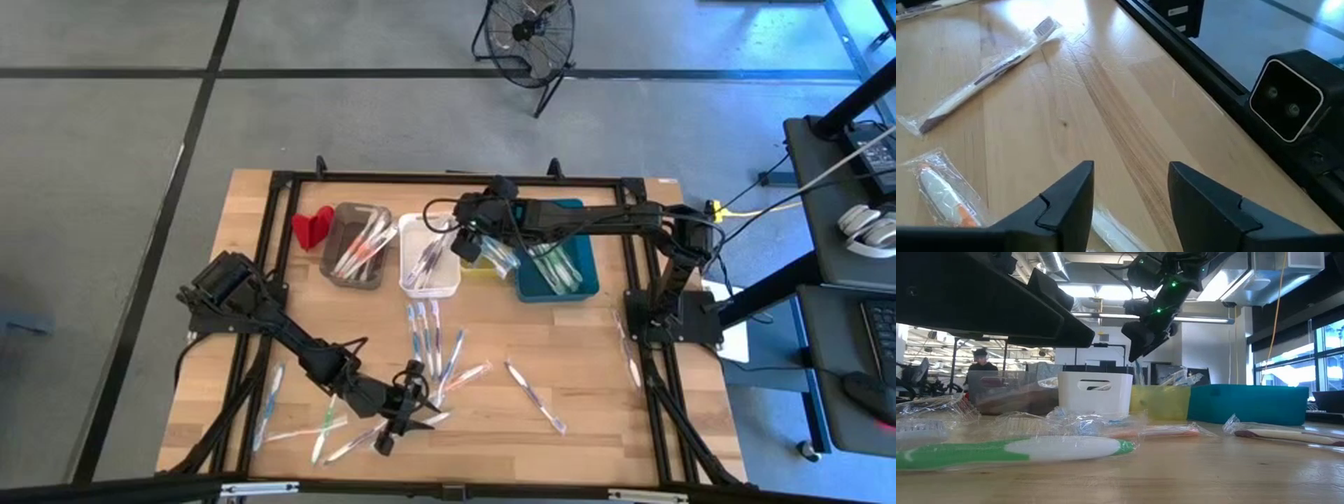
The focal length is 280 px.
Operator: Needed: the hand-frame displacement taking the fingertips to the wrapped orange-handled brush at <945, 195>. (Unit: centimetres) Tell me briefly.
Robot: Move the gripper 11.4 cm to the left, 5.1 cm down and 5.9 cm forward.
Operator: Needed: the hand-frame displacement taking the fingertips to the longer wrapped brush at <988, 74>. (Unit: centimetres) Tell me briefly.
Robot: Move the gripper 12.5 cm to the left, 0.6 cm up and 18.1 cm forward.
